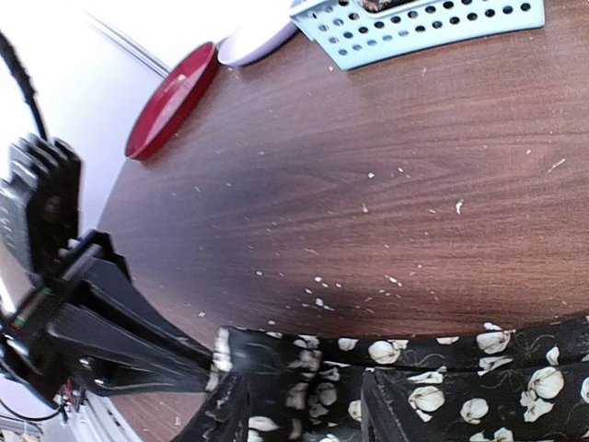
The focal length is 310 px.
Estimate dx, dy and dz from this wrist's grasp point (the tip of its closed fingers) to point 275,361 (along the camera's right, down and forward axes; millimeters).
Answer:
(-11, 4, 29)

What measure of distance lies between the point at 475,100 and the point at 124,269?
0.257 metres

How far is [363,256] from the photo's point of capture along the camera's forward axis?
18.7cm

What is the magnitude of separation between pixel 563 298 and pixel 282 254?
0.599 feet

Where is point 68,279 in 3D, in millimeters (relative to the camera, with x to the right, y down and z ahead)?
(-121, 32, 132)

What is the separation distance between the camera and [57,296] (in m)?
0.120

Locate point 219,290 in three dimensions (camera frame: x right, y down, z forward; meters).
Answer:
(-0.067, 0.060, 0.255)

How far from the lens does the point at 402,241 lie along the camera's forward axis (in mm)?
174

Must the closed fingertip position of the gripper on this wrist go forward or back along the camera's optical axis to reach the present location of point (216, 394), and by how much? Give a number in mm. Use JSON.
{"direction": "back", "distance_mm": 17}

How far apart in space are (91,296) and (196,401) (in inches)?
5.49

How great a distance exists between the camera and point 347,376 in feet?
0.500

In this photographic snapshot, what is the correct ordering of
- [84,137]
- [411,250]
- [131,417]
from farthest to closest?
1. [84,137]
2. [131,417]
3. [411,250]

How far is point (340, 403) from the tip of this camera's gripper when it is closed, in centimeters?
7.0

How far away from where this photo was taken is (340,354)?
0.161m

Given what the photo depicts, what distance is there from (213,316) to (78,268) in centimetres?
12.8

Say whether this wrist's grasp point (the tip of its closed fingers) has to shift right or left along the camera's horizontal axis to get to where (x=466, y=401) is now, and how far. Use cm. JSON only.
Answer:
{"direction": "right", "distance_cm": 7.3}

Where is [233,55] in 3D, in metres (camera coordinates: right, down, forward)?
(-0.109, -0.272, 0.465)

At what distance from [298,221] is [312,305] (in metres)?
0.066

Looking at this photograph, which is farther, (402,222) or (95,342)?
(402,222)

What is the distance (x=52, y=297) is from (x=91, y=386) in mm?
54

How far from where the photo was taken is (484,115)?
170 mm

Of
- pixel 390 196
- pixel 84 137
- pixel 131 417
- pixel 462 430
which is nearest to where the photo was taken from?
pixel 462 430

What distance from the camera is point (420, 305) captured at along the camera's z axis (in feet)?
0.501

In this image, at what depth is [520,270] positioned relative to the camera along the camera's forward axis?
12.6 centimetres

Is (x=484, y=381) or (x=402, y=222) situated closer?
(x=484, y=381)

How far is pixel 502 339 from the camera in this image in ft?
0.377

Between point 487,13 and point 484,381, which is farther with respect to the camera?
point 487,13
